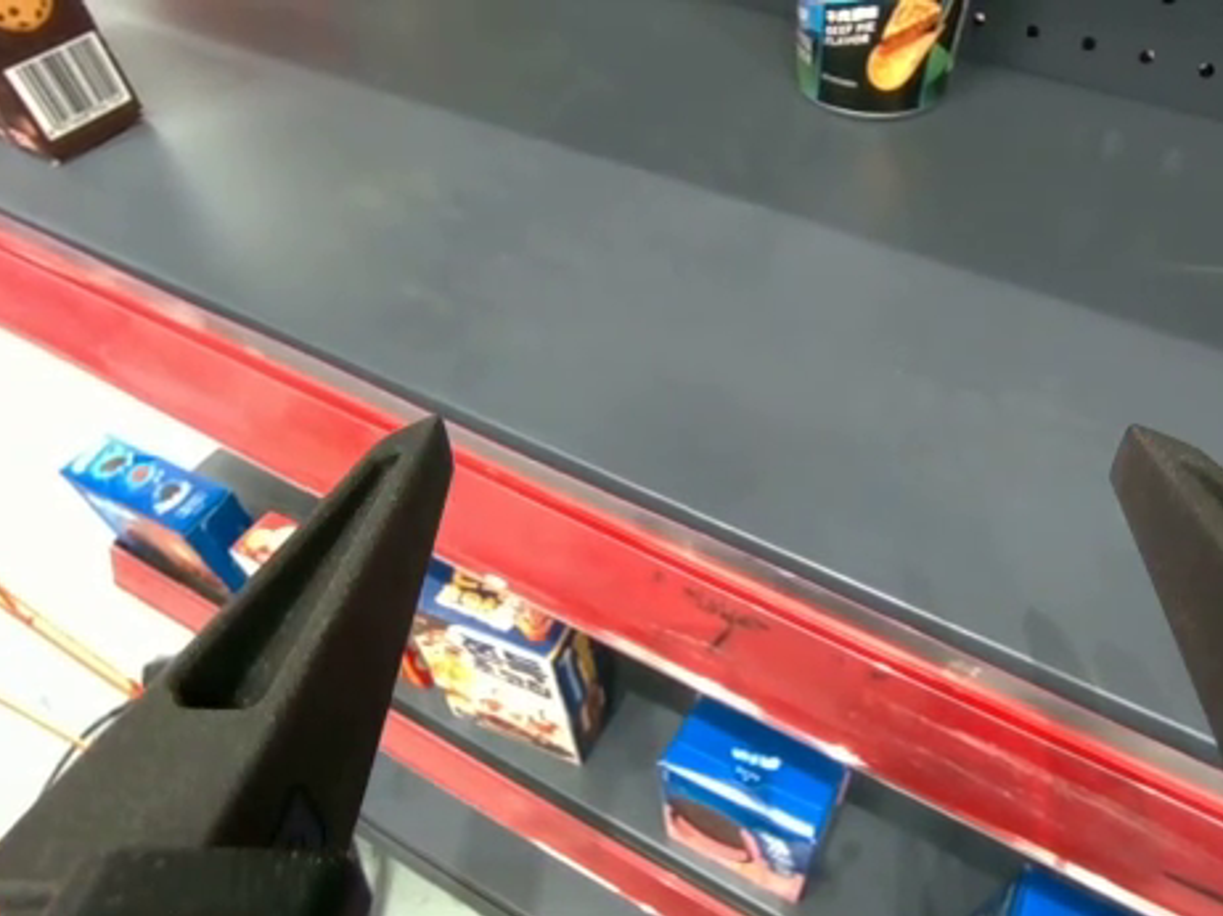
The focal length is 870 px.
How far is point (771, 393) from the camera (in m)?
0.296
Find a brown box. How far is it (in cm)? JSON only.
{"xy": [3, 62], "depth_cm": 33.3}
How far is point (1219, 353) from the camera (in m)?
0.315
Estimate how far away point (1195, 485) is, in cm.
10.7
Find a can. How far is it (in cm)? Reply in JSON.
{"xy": [874, 43], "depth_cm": 37.6}
